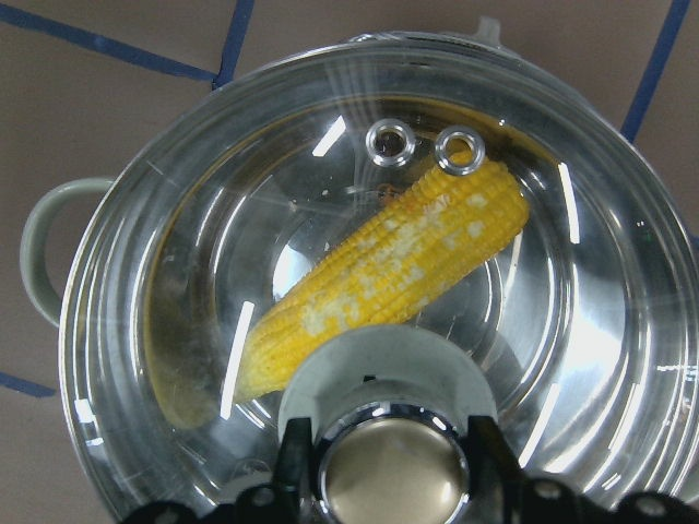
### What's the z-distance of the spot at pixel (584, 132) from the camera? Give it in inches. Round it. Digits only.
7

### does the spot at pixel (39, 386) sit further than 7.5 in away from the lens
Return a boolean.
true

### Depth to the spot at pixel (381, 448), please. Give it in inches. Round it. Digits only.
5

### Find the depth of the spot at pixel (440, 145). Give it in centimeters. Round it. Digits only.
20

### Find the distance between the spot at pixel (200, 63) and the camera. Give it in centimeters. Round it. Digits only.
31

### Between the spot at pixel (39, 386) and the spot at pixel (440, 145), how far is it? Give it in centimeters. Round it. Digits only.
32

